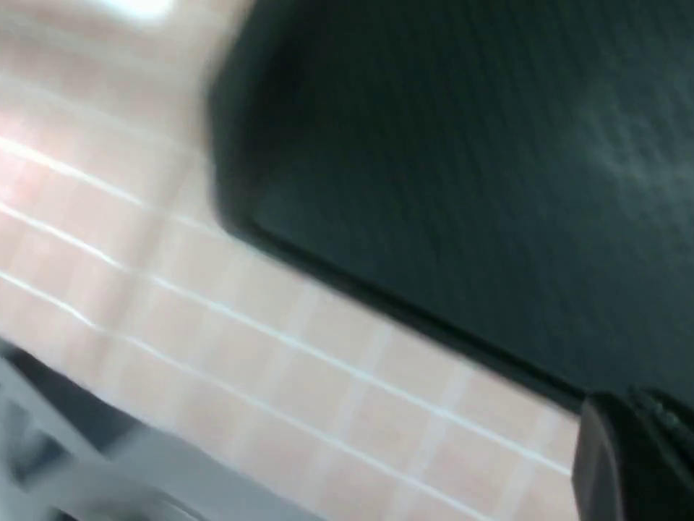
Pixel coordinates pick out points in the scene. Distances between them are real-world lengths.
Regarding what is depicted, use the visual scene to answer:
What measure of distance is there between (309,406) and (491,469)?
104 mm

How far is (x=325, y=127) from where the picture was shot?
37.7 centimetres

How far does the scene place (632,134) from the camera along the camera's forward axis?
328 mm

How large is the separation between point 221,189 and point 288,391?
12.3 centimetres

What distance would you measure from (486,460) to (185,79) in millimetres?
281

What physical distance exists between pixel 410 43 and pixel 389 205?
92mm

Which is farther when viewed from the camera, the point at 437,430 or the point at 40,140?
the point at 40,140

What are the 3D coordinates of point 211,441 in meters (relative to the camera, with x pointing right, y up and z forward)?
(-0.077, -0.103, 0.378)

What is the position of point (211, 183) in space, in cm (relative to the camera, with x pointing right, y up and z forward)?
(-8.0, 4.5, 39.4)

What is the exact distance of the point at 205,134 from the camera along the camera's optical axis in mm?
398

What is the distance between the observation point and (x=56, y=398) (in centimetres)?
43.8

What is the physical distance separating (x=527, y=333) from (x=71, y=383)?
0.922 ft

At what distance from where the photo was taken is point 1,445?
19.25 inches

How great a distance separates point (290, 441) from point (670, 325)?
0.208 meters

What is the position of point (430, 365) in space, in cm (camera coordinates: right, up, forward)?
(4.5, -5.6, 34.9)

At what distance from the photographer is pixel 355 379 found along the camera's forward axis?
0.359 metres

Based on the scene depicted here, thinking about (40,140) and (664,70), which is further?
(40,140)

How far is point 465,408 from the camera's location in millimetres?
342

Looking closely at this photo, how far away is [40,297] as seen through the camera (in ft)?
1.369

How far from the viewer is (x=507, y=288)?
0.338 m
